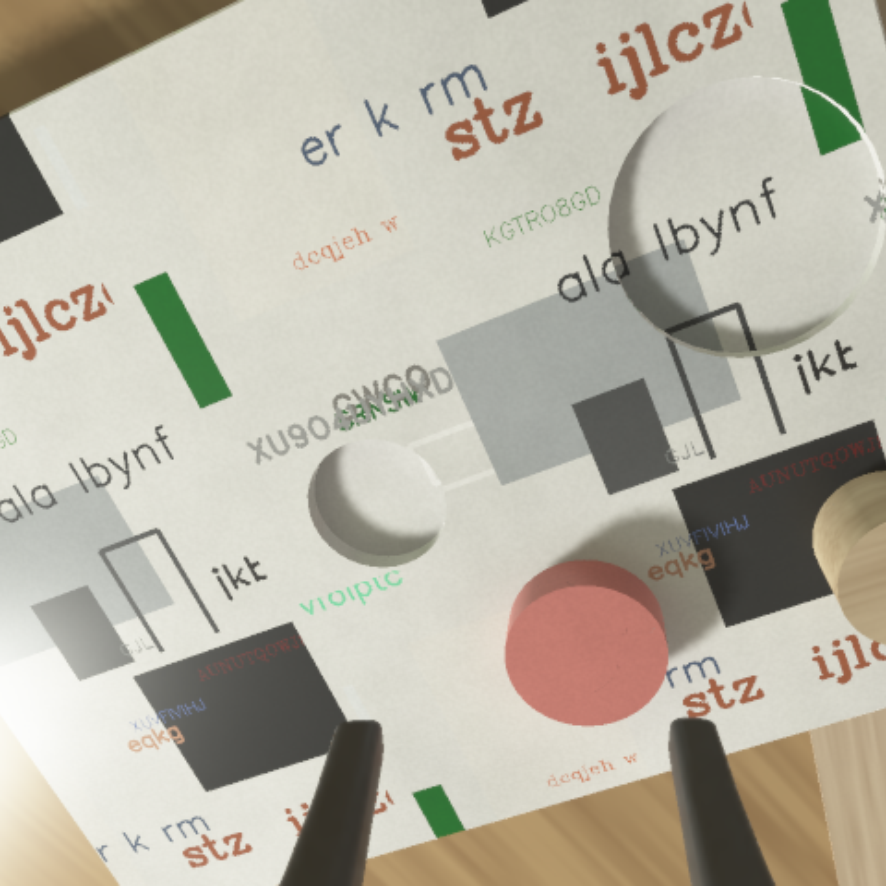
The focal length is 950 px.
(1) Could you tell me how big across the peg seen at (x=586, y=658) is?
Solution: 2.9 cm
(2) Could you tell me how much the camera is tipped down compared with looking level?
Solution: 68 deg
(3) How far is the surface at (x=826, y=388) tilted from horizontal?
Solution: 0 deg
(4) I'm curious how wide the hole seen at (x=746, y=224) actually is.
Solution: 4.3 cm
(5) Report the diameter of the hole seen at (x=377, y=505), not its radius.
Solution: 2.5 cm
